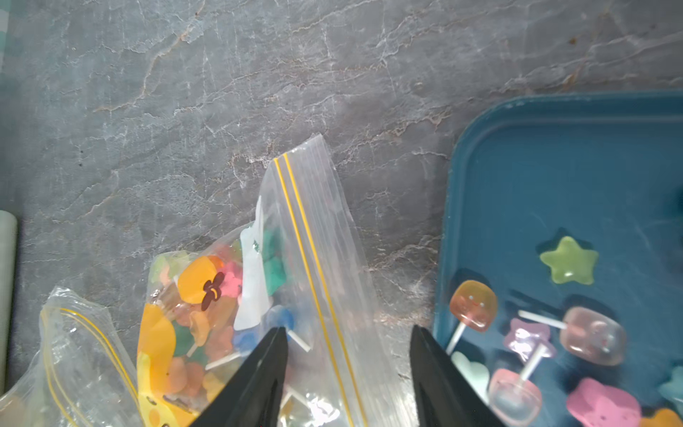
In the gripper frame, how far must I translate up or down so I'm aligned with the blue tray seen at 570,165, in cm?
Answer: 5.0 centimeters up
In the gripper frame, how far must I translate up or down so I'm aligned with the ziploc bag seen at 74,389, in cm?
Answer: 16.8 centimeters down
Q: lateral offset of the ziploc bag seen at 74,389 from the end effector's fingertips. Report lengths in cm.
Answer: 26.7 centimeters to the left
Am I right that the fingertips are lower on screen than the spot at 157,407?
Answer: No
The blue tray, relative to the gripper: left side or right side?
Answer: Right
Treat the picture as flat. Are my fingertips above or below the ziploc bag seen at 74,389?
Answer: Above
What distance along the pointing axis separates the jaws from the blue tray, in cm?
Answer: 5.8 centimeters
